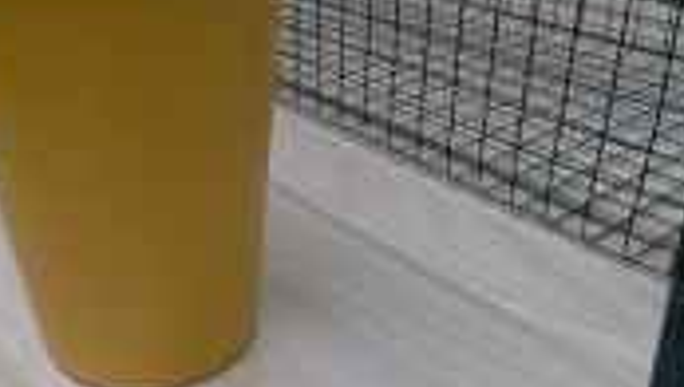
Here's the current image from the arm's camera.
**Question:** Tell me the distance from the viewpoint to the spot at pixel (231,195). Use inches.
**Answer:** I'd estimate 7.5 inches.

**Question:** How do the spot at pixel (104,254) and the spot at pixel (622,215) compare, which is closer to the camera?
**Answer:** I'd say the spot at pixel (104,254).

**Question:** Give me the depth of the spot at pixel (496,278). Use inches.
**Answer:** Its depth is about 10.2 inches.

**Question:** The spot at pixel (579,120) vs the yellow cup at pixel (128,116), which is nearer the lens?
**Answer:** The yellow cup at pixel (128,116), by the look of it.

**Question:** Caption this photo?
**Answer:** A mustard-yellow cup stands on a pale wooden surface beside a black wire mesh.

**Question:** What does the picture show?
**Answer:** It shows a close view of a tapered, yellowish-brown cup on a light wood-grain surface, with black wire grid behind it and a dark object at the right edge.

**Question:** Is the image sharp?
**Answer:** No, it's soft and low-resolution.

